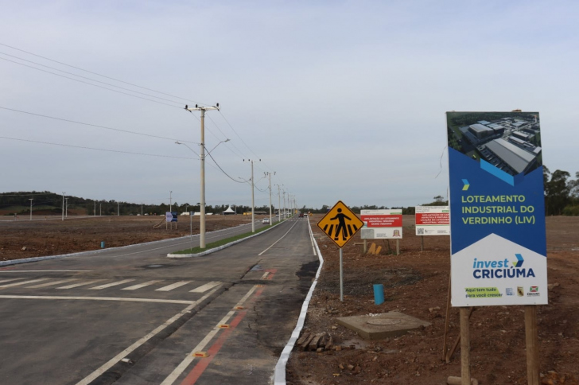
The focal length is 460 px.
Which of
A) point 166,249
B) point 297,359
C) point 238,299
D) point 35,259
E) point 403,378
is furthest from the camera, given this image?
point 166,249

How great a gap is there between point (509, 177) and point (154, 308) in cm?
878

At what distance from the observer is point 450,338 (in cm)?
727

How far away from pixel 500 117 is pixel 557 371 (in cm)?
306

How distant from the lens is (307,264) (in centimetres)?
2223

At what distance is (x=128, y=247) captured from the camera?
34906mm

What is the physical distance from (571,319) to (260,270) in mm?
13562

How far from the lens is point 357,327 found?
8562 mm

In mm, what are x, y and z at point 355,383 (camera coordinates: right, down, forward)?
(869, 2534, 6039)

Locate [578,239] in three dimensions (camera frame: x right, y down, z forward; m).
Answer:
(22.52, 3.62, 35.50)

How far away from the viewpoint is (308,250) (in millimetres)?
30922

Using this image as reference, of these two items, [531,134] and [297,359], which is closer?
[531,134]

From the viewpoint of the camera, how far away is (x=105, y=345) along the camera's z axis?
7621 millimetres

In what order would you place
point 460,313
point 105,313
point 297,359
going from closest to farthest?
point 460,313 < point 297,359 < point 105,313

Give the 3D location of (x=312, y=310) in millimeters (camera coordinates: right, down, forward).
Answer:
(538, 2806, 10828)

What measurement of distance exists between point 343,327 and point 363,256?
15.3 meters

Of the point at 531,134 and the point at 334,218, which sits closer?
the point at 531,134

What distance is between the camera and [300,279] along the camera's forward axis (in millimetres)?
16828

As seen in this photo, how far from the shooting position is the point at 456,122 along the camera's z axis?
16.4 ft

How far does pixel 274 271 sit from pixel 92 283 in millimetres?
7163

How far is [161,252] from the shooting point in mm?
29938

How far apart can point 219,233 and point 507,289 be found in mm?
57273

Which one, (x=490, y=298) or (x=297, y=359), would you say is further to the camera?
(x=297, y=359)
